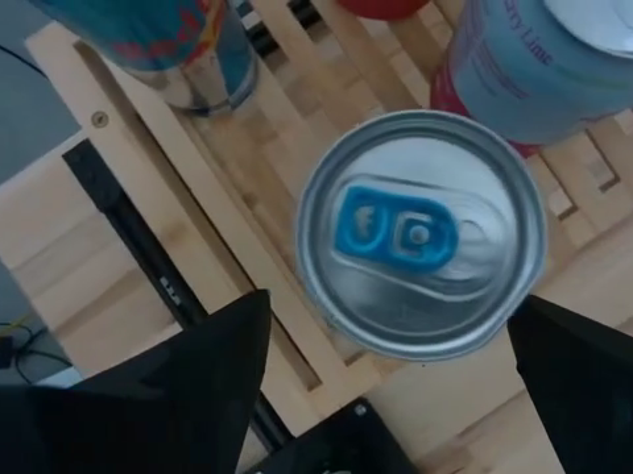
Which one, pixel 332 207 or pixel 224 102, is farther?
pixel 224 102

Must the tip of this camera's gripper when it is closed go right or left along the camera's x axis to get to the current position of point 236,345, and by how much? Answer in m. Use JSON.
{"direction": "left", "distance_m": 0.036}

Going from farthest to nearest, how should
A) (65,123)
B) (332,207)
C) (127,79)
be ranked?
(65,123), (127,79), (332,207)

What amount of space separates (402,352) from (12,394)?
0.08 metres

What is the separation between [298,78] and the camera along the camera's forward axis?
231mm

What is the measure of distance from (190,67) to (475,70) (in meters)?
0.11

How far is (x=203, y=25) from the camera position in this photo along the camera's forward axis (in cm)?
15.6

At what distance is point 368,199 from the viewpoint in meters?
0.10

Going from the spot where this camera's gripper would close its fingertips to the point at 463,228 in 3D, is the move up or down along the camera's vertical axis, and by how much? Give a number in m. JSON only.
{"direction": "up", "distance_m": 0.022}

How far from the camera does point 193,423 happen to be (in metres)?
0.07

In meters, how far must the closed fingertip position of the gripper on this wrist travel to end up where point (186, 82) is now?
0.14

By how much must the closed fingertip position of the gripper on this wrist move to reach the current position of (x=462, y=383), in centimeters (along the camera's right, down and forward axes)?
(11.3, 11.5, 27.2)

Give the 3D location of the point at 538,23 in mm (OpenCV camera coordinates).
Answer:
(56, -55, 103)

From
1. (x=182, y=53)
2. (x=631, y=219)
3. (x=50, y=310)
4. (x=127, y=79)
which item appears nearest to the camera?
(x=182, y=53)

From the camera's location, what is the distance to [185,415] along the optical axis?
0.211 ft

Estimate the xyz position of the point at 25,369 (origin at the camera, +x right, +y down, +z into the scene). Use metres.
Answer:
(-0.774, 0.356, 1.218)

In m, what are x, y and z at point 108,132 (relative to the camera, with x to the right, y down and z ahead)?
(-0.109, -0.055, 0.237)

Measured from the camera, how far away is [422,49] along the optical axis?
0.22 metres

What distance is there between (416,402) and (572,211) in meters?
0.24

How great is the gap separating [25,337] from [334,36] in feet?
4.34

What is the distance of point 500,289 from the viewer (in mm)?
96

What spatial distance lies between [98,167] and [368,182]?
1.180 ft

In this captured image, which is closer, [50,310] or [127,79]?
[127,79]

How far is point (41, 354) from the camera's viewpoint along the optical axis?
1213 millimetres

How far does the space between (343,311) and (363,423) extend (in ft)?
1.01

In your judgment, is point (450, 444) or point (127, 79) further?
point (450, 444)

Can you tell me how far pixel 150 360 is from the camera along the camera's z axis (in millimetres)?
70
